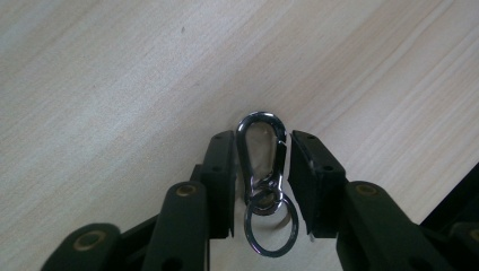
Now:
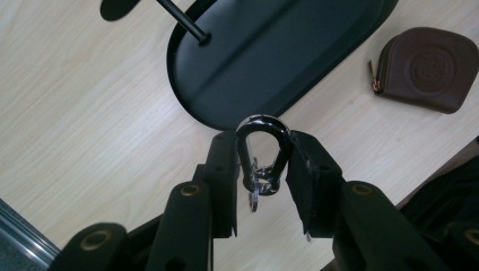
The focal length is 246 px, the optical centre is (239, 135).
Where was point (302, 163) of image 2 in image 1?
on the gripper
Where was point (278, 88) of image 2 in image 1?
out of view
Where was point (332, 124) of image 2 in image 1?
out of view
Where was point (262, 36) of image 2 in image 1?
out of view
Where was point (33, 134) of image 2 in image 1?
out of view
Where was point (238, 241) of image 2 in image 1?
hidden
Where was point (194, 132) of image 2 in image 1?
out of view
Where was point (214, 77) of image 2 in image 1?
out of view
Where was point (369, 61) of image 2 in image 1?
out of view
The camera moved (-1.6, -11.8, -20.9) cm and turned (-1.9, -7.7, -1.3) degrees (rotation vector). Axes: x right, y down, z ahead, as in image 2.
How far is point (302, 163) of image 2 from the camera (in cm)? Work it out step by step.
In image 1: it moves with the camera, so can't triangulate
Estimated depth ≈ 8.6 cm
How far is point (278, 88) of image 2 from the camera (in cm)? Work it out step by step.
In image 1: out of view, so can't triangulate
Estimated depth ≈ 30.2 cm
